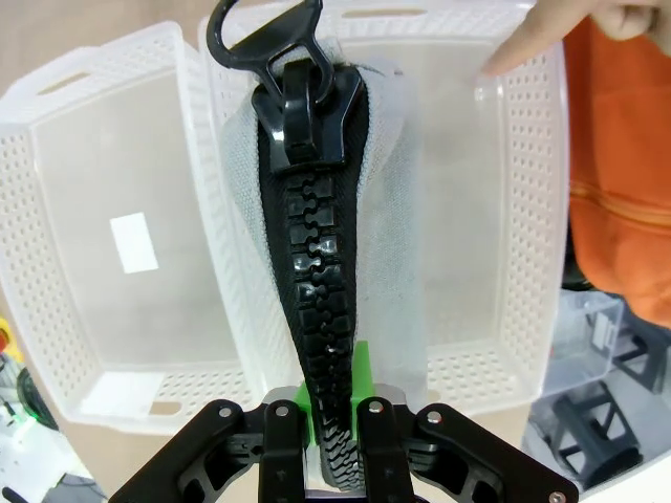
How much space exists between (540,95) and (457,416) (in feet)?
0.713

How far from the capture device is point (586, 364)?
1.364 m

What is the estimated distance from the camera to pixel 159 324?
31.5cm

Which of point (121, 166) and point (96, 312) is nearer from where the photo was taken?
point (121, 166)

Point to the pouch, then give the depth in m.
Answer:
(316, 262), 0.094 m

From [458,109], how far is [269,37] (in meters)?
0.204

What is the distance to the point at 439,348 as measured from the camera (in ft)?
1.058

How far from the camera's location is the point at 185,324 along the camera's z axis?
1.031 feet

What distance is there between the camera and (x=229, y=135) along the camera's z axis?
0.345 feet

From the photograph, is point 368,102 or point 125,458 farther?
point 125,458

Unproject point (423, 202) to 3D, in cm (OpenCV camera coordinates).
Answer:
(6.2, -4.2, 28.0)

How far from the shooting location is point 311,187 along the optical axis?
3.59 inches

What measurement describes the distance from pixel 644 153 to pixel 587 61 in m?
0.089

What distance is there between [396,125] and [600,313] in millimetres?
1604

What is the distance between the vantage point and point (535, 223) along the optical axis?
9.64 inches

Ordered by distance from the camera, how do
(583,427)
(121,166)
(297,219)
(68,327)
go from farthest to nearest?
1. (583,427)
2. (68,327)
3. (121,166)
4. (297,219)

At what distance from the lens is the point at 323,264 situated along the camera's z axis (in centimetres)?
9.4

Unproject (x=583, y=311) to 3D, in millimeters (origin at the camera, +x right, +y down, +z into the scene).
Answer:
(941, 204, 1256)
